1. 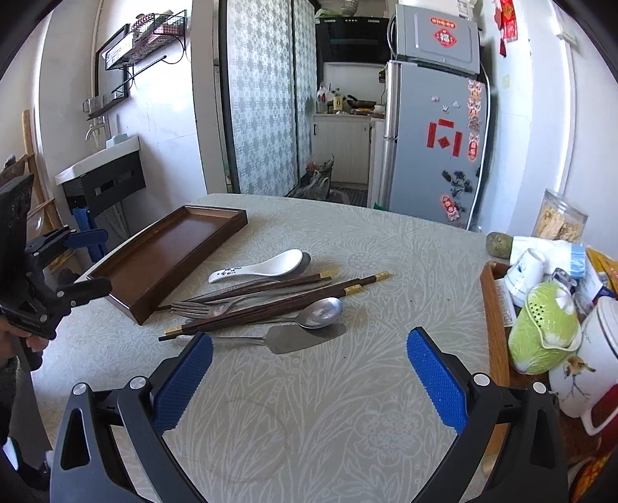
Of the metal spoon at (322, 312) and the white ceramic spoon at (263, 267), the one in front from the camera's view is the metal spoon.
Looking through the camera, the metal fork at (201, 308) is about 26.6 cm away.
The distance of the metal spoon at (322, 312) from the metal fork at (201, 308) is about 14.7 cm.
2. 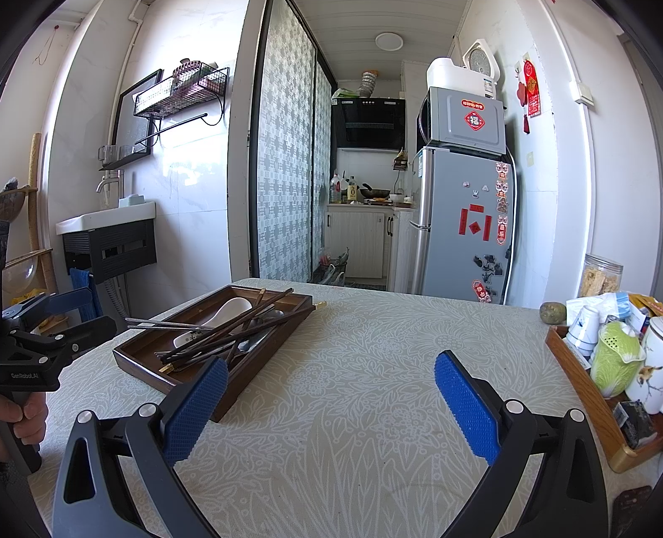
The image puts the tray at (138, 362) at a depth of 21.4 cm.
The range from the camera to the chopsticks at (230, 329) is 31.1 cm.
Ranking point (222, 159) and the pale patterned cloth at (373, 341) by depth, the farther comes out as point (222, 159).
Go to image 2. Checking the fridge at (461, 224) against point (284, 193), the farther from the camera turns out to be point (284, 193).
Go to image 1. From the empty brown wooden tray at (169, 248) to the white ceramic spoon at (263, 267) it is 19.4 cm.
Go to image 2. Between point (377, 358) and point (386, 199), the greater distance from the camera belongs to point (386, 199).
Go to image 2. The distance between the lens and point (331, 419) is 20.9 cm.
